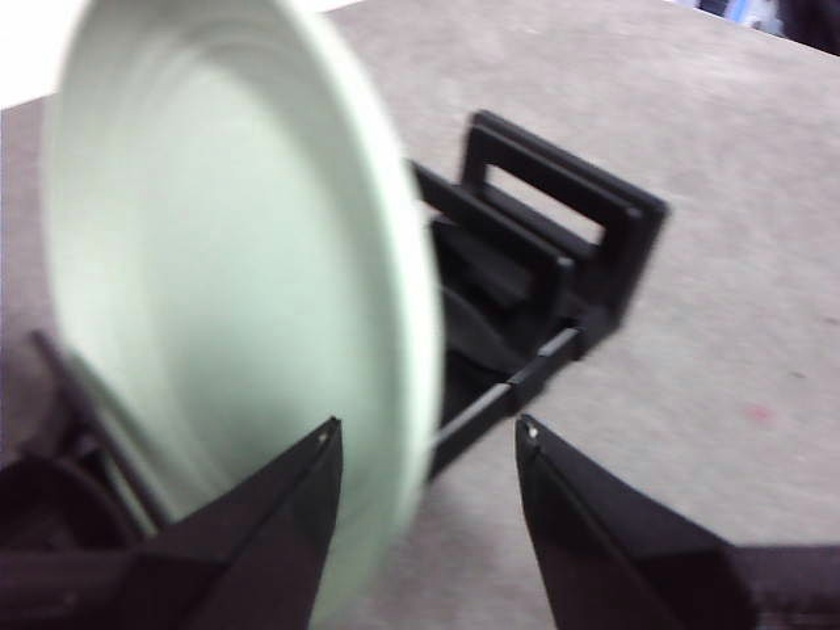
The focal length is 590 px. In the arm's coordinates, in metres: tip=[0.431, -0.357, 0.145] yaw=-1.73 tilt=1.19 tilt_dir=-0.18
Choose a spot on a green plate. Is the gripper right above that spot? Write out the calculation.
Green plate: pixel (238, 263)
Going straight down, the gripper lands at: (429, 436)
Error right in the image ≈ -0.058 m
Error up in the image ≈ 0.067 m
Image right, in the arm's axes = (cos(yaw), sin(yaw)) = (cos(-1.73), sin(-1.73)) = (-0.159, -0.987)
Image up, in the arm's axes = (-sin(yaw), cos(yaw)) = (0.987, -0.159)
Move = error right · image right + error up · image up = -0.058 · (-0.159, -0.987) + 0.067 · (0.987, -0.159) = (0.075, 0.047) m
Target = tip + move = (0.431, -0.357) + (0.075, 0.047) = (0.506, -0.310) m
Distance to move = √(0.075² + 0.047²) = 0.089 m
Lined up (within 0.02 m)? 0.089 ≥ 0.02, so no
